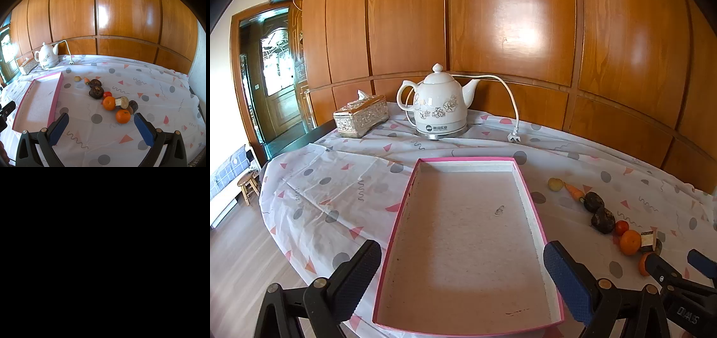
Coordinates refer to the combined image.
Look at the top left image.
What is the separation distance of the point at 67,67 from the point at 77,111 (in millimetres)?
261

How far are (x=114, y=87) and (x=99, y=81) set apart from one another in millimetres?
63

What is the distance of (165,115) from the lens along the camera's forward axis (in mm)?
199

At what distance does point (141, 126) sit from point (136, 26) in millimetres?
489

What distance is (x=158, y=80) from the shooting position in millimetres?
296

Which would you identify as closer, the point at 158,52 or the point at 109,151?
the point at 109,151

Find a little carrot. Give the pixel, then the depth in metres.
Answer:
(86, 80), 0.311 metres

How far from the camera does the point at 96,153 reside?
0.449ft

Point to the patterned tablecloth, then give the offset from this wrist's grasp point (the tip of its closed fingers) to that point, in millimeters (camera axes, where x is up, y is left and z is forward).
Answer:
(154,89), offset (34, -234, 163)

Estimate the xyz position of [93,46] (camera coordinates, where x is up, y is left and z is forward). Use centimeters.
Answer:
(28.5, 4.9, 46.1)

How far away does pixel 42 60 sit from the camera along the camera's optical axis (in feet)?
1.32

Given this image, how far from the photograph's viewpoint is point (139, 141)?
0.494ft

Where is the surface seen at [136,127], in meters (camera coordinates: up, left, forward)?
(-0.104, -0.095, 0.185)

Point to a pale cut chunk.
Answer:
[122, 102]

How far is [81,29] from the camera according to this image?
1.287 feet

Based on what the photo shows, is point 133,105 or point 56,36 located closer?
point 133,105

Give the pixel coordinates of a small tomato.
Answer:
[107,94]

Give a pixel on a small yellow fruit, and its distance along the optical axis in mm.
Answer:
(77, 78), 325 mm

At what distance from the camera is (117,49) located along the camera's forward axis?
0.45 m

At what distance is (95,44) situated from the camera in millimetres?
453

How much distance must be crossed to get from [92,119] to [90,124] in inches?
0.72

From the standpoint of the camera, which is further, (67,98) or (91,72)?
(91,72)

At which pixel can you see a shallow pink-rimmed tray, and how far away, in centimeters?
(56,92), 25.4 centimeters
